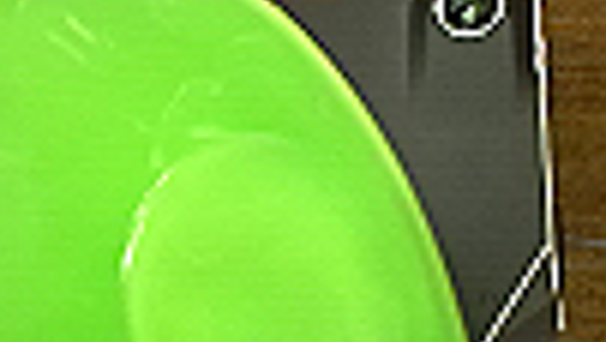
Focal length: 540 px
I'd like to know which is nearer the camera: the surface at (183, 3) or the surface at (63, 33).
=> The surface at (183, 3).
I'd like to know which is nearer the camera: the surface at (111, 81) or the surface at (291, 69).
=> The surface at (291, 69).
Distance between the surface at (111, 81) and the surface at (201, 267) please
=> About 0.064 m.
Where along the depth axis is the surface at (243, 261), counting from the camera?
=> About 0.171 m.
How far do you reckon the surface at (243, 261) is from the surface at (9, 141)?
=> About 0.082 m.
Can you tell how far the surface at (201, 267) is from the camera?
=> About 0.178 m.
